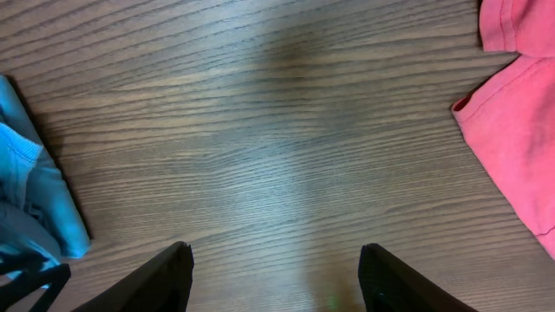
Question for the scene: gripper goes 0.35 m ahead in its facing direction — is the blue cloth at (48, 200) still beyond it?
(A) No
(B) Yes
A
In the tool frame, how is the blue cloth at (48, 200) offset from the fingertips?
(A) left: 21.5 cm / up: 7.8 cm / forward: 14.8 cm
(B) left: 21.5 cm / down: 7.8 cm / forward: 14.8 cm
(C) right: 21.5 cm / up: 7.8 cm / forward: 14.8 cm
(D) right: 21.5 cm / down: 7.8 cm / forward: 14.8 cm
B
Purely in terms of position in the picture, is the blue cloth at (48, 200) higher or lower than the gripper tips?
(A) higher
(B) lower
A
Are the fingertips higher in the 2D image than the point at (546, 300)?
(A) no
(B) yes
B
